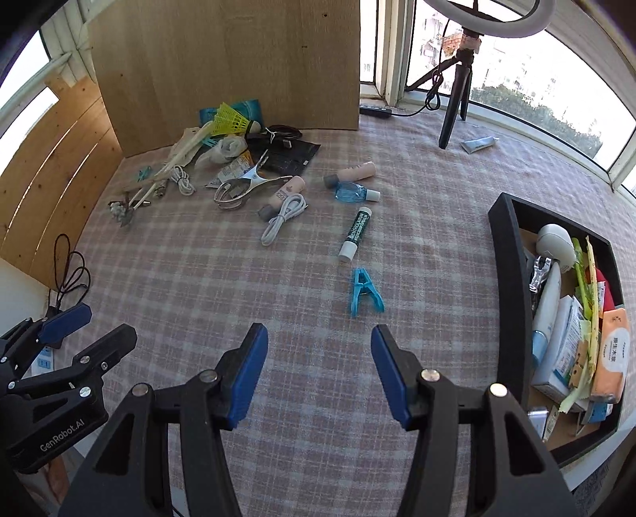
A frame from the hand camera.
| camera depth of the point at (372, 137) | 360 mm |
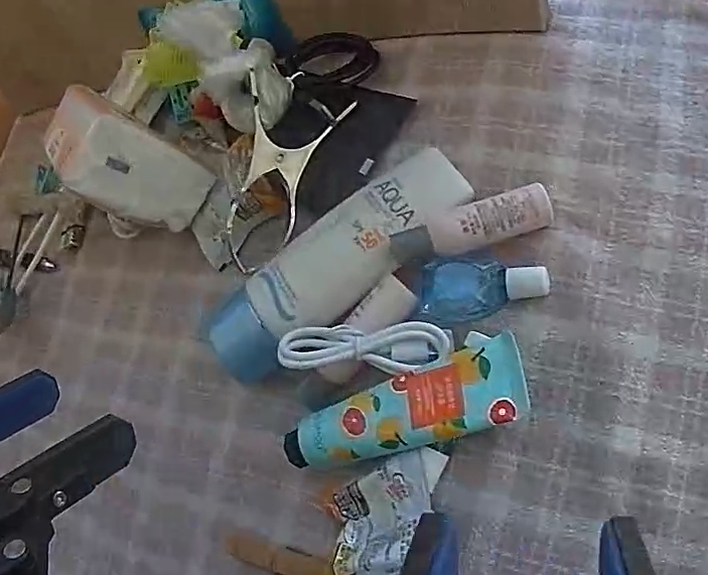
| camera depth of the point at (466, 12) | 328 mm |
